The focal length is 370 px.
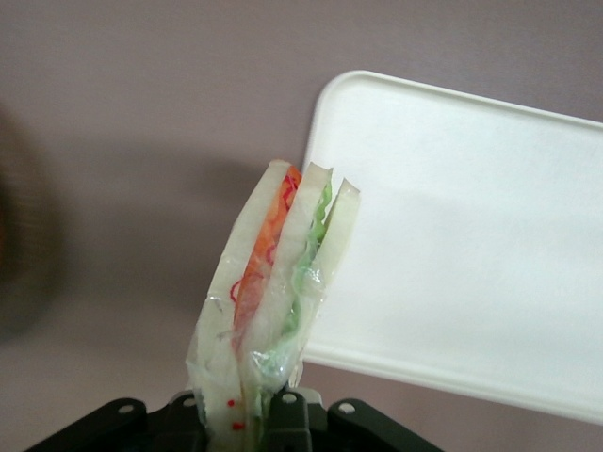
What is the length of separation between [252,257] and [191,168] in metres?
0.226

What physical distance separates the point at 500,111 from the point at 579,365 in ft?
0.855

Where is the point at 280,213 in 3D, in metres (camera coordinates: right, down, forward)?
(-0.009, -0.006, 0.136)

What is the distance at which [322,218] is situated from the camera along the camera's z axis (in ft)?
0.454

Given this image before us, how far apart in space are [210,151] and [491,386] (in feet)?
1.172

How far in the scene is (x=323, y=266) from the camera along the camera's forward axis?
13.0cm

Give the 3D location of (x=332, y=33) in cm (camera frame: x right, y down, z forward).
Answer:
(2.3, -15.9, 29.2)

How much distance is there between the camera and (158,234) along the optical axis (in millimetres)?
346

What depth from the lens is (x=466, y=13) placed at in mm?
283

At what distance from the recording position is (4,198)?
343 mm

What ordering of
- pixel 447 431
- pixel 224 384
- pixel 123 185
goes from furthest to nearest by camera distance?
pixel 447 431, pixel 123 185, pixel 224 384

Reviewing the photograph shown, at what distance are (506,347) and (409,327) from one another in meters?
0.097

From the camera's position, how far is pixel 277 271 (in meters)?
0.125

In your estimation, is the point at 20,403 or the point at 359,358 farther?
the point at 20,403

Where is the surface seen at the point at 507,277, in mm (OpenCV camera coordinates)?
(188, 43, 336)

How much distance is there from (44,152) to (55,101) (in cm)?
4.7

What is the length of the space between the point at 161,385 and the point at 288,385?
0.331 m

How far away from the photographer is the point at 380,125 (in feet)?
1.008

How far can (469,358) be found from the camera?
0.359m

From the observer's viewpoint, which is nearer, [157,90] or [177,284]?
[157,90]

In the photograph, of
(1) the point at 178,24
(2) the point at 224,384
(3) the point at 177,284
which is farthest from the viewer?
(3) the point at 177,284

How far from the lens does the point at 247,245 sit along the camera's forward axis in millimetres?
131

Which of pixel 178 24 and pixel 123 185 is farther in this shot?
pixel 123 185
